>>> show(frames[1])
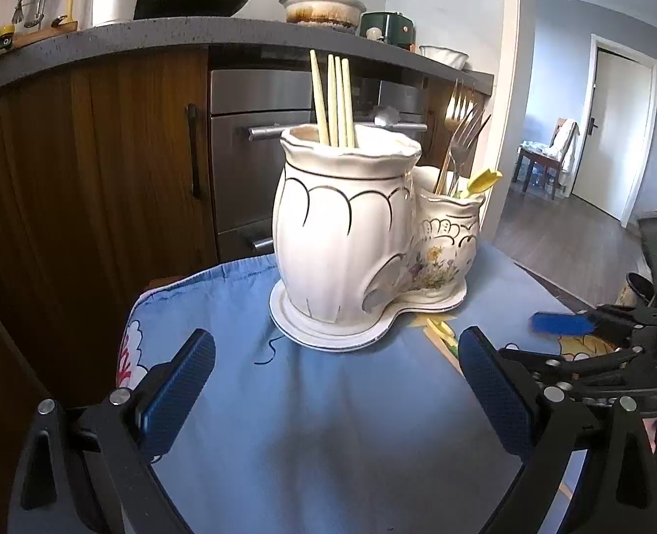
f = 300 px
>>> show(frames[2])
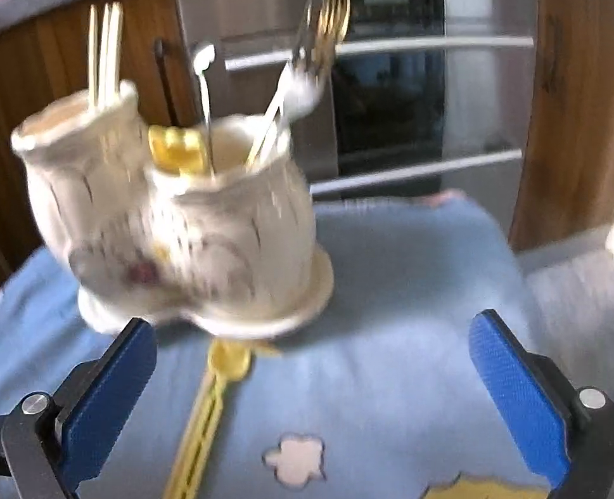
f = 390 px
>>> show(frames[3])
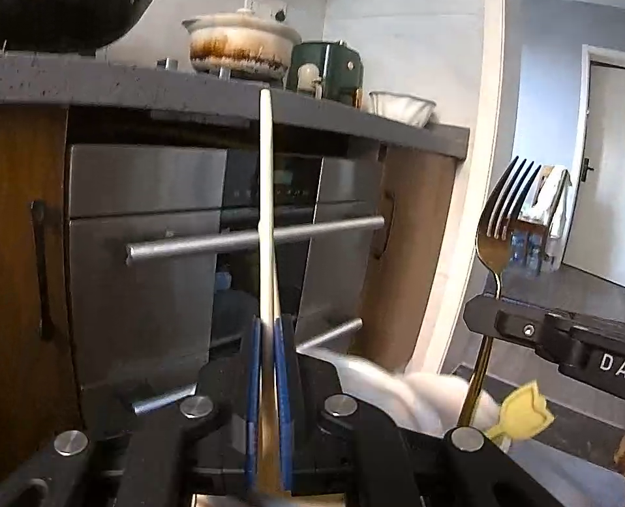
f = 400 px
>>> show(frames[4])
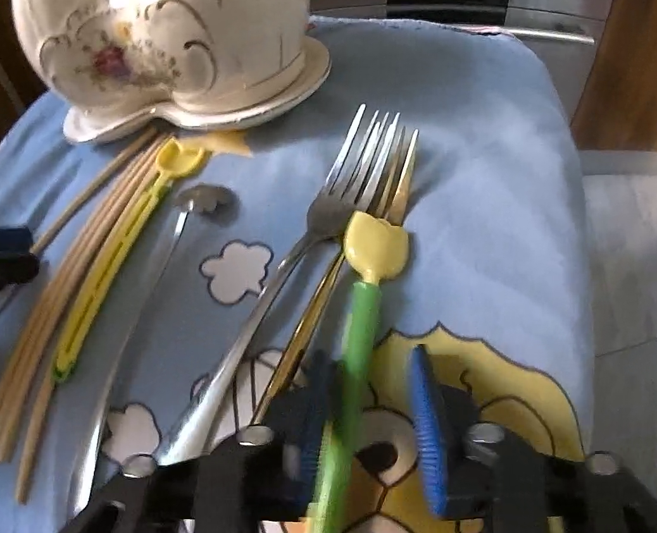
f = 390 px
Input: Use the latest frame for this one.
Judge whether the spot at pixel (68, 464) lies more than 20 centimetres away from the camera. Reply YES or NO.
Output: NO
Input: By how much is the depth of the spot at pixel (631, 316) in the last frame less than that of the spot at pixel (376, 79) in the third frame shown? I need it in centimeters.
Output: 62.0 centimetres
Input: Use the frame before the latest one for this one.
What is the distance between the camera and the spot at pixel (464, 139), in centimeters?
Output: About 106.6 centimetres
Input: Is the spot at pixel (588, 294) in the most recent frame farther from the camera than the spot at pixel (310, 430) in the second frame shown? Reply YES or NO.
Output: NO
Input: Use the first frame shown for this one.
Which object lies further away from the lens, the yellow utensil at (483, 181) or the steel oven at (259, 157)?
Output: The steel oven
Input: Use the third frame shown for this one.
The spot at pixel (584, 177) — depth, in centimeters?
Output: About 310.3 centimetres
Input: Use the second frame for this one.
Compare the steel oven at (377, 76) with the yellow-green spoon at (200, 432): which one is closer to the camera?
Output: The yellow-green spoon
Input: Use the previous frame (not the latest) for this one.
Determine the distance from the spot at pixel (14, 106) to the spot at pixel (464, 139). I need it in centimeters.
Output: About 108.3 centimetres
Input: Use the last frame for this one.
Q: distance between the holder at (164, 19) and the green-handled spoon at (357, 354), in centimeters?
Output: About 15.5 centimetres
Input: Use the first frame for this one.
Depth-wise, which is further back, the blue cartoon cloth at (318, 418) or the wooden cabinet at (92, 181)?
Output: The wooden cabinet
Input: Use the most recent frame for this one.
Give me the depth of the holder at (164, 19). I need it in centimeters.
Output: About 13.1 centimetres
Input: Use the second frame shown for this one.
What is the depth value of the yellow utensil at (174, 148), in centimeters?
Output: About 15.2 centimetres
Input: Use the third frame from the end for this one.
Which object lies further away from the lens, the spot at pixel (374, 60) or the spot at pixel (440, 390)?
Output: The spot at pixel (374, 60)
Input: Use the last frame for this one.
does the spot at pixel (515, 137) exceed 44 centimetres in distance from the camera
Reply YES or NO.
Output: NO
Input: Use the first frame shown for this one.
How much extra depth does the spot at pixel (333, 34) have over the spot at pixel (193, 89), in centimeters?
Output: About 6.3 centimetres
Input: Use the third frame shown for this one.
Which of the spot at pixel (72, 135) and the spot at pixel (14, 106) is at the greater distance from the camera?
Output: The spot at pixel (72, 135)
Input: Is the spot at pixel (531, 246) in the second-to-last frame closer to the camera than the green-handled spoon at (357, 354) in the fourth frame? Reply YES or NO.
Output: NO
